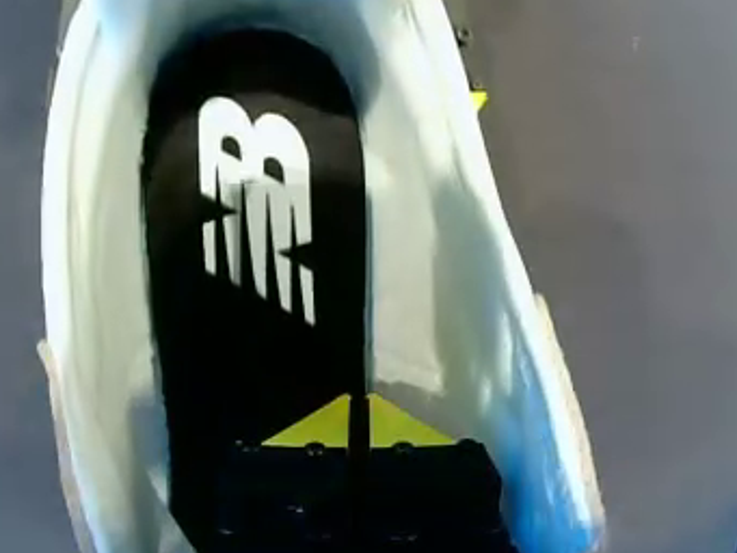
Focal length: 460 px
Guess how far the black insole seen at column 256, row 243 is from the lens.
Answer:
11.3 centimetres
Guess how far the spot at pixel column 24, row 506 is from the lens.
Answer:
14.5 centimetres
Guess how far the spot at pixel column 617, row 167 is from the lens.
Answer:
17.2 centimetres
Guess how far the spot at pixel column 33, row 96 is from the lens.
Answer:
13.7 centimetres
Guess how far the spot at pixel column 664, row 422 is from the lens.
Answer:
18.5 centimetres
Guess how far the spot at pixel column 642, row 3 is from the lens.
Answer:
17.2 centimetres
